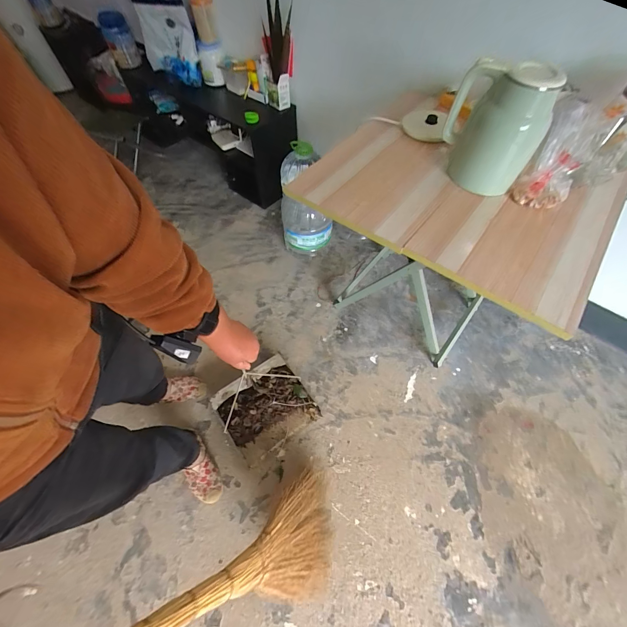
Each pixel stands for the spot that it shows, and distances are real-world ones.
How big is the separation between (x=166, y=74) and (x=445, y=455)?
2.26m

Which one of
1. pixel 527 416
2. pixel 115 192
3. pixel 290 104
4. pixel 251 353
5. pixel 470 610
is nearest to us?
pixel 115 192

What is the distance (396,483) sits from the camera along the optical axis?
3.304 ft

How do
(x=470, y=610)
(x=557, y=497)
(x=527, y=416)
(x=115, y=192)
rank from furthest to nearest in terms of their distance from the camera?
(x=527, y=416), (x=557, y=497), (x=470, y=610), (x=115, y=192)

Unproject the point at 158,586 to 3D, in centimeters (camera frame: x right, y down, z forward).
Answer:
(-44.2, 77.7, 85.9)

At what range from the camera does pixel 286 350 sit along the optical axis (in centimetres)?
125.0

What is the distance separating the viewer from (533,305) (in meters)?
0.58

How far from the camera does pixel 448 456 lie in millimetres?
1054

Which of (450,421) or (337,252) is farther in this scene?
(337,252)

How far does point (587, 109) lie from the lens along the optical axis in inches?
26.46

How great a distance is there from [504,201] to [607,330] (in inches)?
44.10

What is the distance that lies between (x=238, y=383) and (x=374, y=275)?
2.685 feet

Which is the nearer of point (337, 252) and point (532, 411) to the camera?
point (532, 411)

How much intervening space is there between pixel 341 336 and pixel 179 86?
161.8 cm

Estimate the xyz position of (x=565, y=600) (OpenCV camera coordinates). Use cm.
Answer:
(73.0, 83.1, 87.4)

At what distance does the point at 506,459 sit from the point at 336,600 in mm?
707

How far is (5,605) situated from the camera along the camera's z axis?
2.676 ft

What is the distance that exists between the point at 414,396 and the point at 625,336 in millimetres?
1037

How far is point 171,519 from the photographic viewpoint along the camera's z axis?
95.3 cm

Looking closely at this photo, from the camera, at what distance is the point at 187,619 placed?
50.0 centimetres

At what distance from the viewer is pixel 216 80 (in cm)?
151.7

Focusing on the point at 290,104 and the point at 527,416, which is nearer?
the point at 527,416

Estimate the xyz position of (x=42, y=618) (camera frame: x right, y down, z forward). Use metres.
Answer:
(-0.724, 0.815, 0.806)
